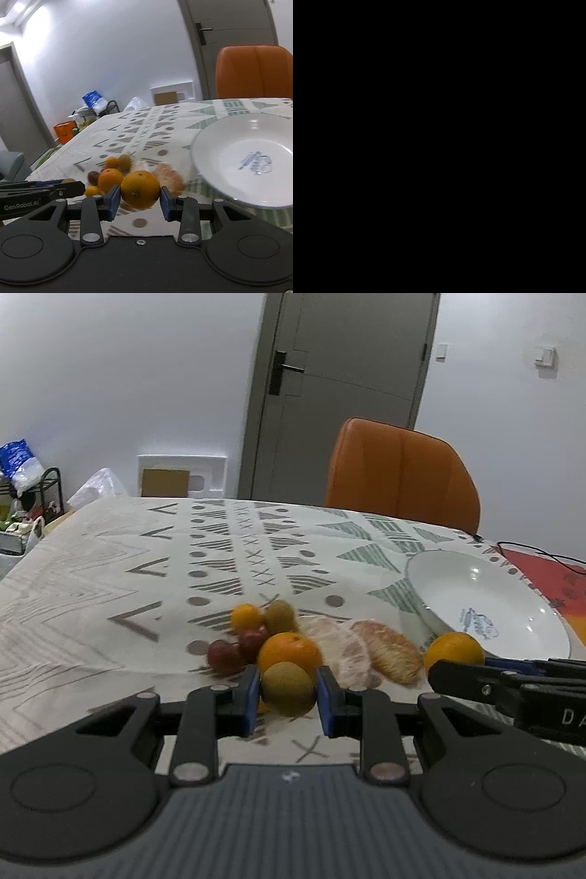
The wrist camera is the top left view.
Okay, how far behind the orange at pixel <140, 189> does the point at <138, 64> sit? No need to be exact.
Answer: Close to 1.5m.
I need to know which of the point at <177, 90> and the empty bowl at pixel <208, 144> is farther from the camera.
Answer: It would be the point at <177, 90>.
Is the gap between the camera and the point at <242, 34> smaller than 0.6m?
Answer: no
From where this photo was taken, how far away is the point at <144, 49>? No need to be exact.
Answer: Depth: 1.5m.
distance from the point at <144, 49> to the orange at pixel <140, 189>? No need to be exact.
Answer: 1.7m or so.
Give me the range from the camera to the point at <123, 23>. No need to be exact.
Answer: Depth: 1.4m.
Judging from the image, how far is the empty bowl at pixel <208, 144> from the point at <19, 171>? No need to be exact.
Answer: About 1.6m, straight-line.
